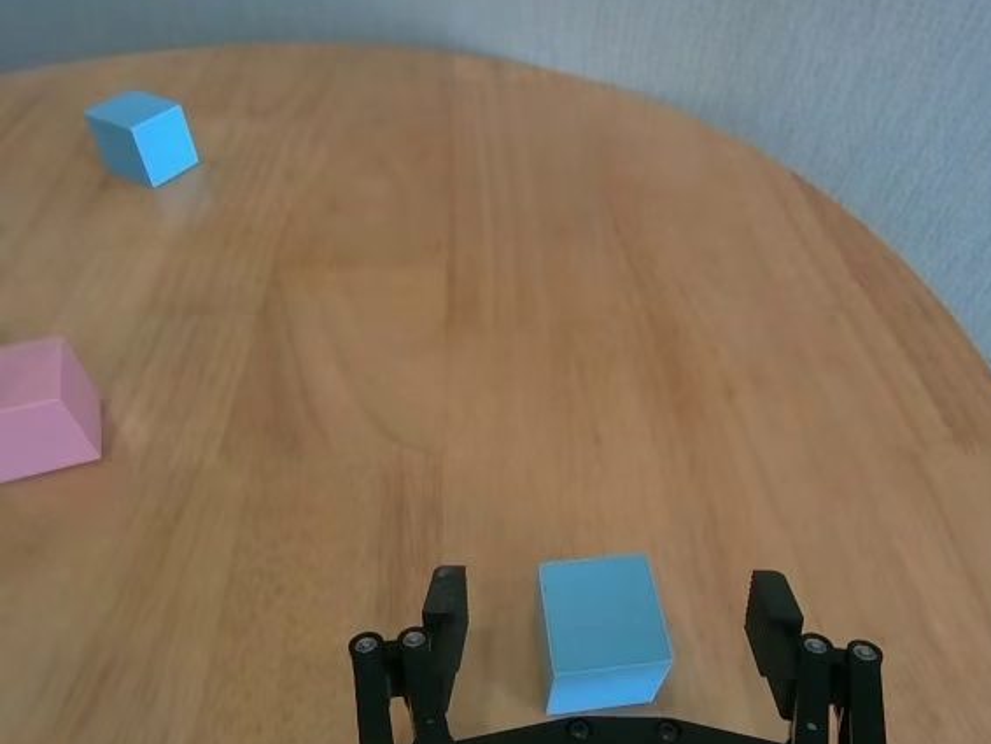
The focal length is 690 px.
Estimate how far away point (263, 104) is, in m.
0.399
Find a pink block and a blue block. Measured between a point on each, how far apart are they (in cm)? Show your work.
Pink block: pixel (48, 398), depth ≈ 20.4 cm
Blue block: pixel (601, 608), depth ≈ 17.5 cm
Gap across the image ≈ 17.2 cm
Depth gap = 20.4 − 17.5 = 2.9 cm
Straight-line distance = √(gap across the image² + depth gap²) = √(17.2² + 2.9²) = 17.4 cm
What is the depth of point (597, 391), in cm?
26.8
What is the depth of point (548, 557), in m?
0.218
